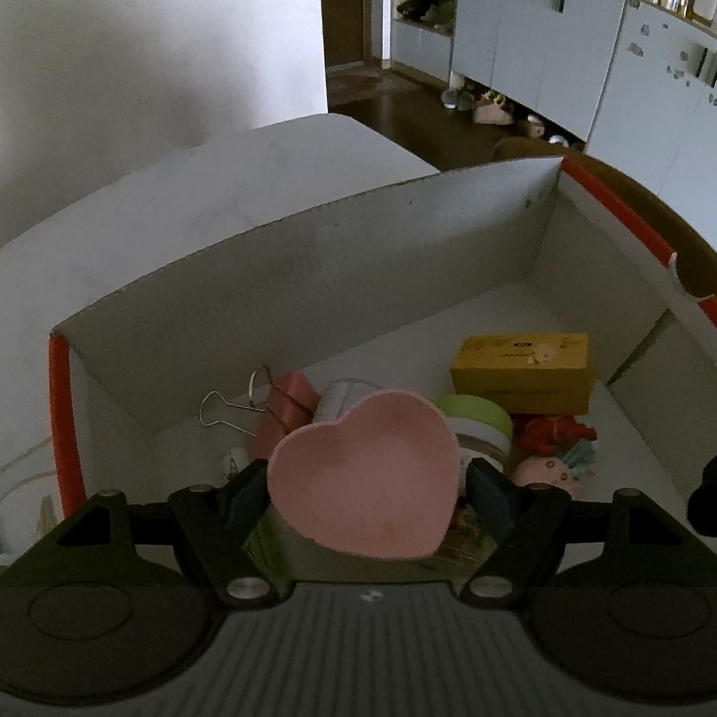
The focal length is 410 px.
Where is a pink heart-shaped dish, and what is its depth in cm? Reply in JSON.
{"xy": [367, 483], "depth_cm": 13.7}
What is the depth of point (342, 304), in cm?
22.4
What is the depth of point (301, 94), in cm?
97.3
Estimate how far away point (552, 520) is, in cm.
8.2
